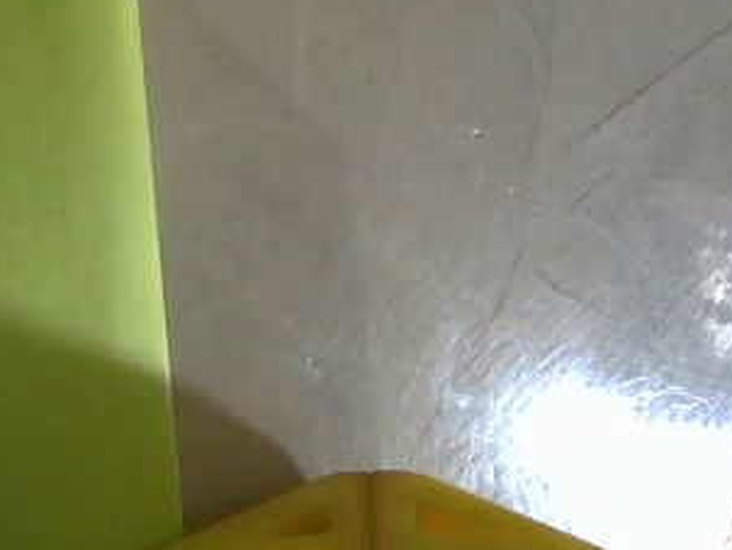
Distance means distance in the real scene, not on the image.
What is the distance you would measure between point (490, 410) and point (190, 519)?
4.1cm

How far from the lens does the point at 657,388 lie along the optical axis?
0.466ft

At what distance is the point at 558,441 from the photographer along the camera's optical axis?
0.411ft

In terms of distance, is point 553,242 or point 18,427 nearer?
point 18,427

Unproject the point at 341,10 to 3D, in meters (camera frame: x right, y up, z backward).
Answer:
(-0.002, 0.023, -0.081)

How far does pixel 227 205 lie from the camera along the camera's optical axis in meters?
0.078

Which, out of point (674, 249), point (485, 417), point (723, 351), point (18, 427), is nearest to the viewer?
point (18, 427)

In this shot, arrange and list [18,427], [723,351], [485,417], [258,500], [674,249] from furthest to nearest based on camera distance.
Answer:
1. [723,351]
2. [674,249]
3. [485,417]
4. [258,500]
5. [18,427]

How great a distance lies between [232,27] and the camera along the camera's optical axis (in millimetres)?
74

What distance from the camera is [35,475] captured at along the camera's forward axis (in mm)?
71

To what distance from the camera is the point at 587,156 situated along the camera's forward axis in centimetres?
11.4

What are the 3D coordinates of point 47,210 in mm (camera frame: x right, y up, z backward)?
(-22, 4, -65)

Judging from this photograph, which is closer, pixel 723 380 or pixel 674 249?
pixel 674 249

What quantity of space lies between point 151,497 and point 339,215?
0.029 m

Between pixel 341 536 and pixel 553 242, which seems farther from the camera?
pixel 553 242

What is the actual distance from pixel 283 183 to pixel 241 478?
27mm

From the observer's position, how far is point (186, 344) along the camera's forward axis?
0.079m

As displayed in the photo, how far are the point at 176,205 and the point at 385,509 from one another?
1.24 inches

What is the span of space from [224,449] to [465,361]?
32 millimetres

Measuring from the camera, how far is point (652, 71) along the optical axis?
0.120 metres

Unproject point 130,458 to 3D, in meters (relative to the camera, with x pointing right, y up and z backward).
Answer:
(-0.018, -0.014, -0.077)

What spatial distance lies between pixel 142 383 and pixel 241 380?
1.1cm

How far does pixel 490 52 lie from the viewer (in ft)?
0.316
